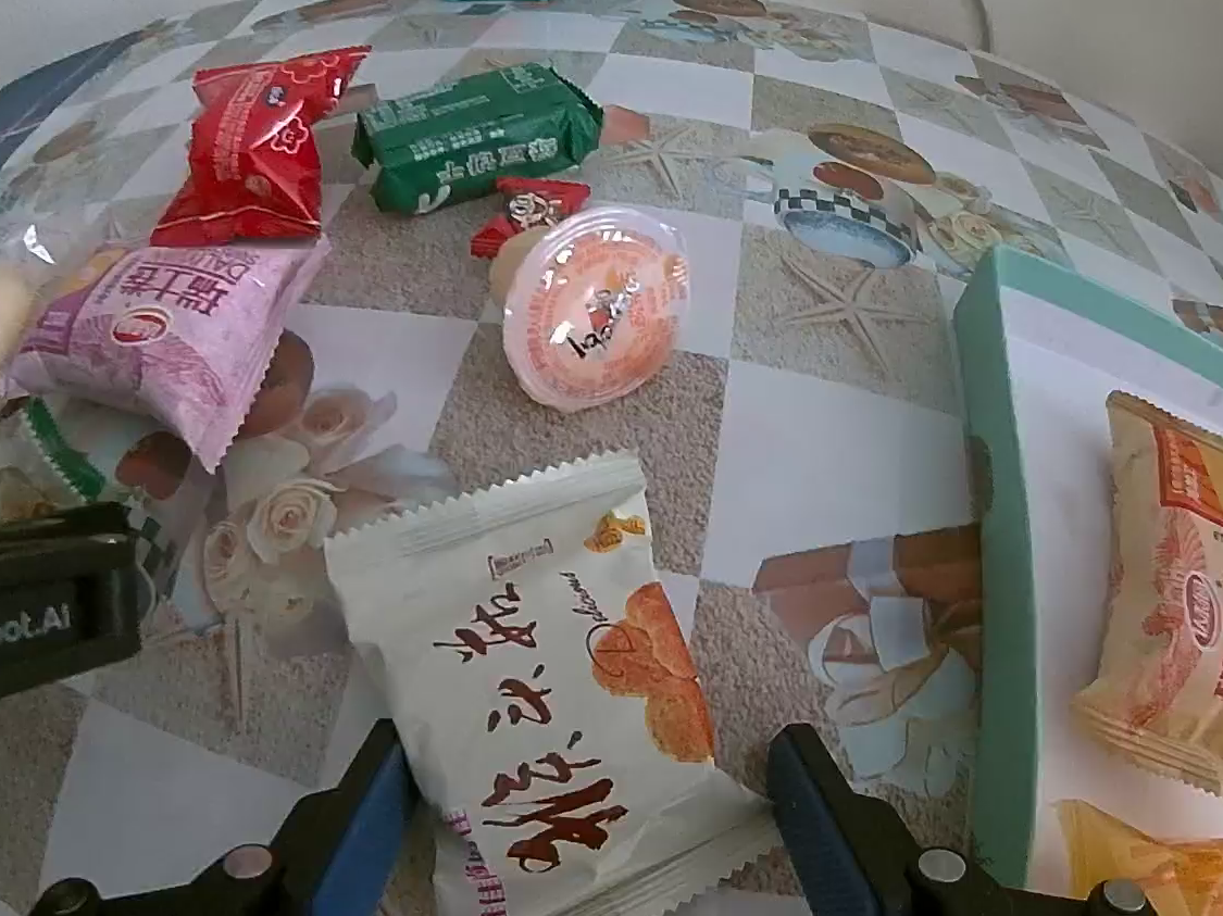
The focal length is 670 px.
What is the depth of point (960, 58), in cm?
27.2
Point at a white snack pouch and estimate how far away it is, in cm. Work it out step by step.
Pixel: (549, 713)
Opposite edges: (408, 758), (697, 673)
Apparent span = √((697 − 408)² + (758 − 673)²) = 301 px
Actual span ≈ 5.1 cm
Depth = focal length × actual span / apparent span = 670 × 5.1 / 301 = 11.4 cm
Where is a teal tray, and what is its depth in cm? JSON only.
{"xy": [995, 550], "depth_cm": 12.9}
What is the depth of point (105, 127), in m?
0.247
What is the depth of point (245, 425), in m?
0.156
